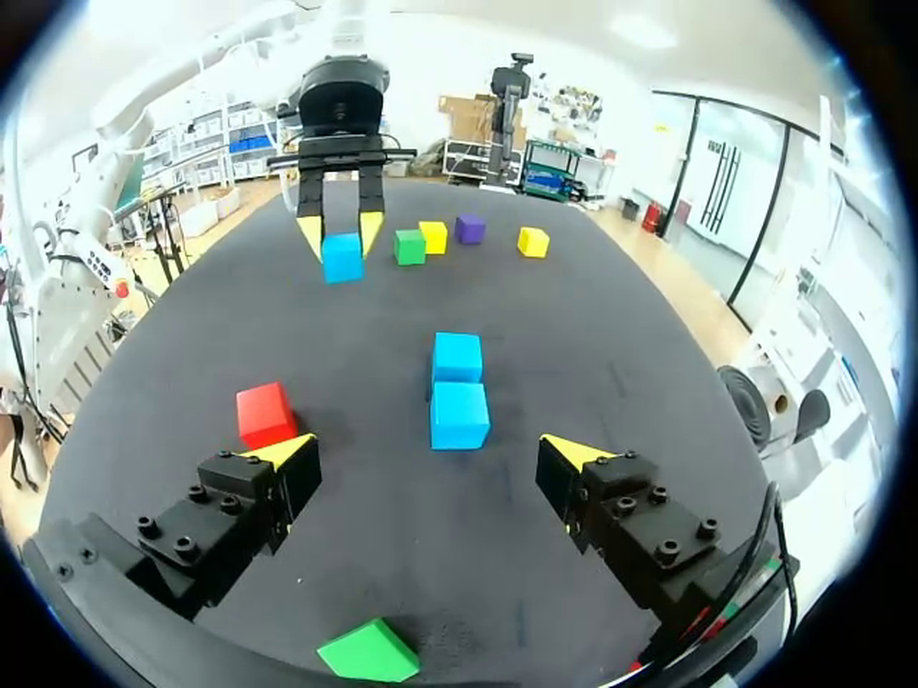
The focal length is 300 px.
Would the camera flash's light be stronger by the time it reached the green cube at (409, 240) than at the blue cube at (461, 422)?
No.
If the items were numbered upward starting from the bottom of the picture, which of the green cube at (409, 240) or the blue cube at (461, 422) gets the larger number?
The green cube.
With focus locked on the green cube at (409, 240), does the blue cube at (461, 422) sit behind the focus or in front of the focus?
In front of the focus.
